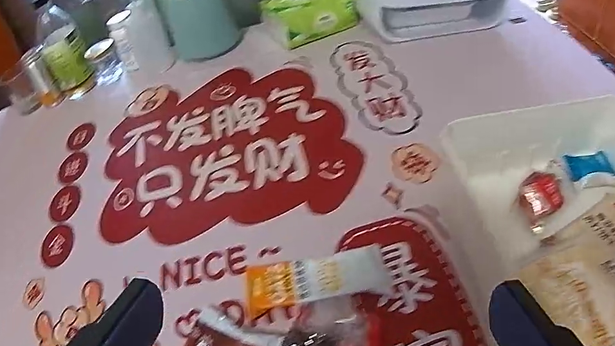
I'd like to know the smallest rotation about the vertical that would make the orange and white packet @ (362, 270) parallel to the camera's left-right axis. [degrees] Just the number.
7
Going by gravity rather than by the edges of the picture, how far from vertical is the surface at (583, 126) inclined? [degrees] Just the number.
7
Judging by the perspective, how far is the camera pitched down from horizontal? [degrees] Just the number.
48
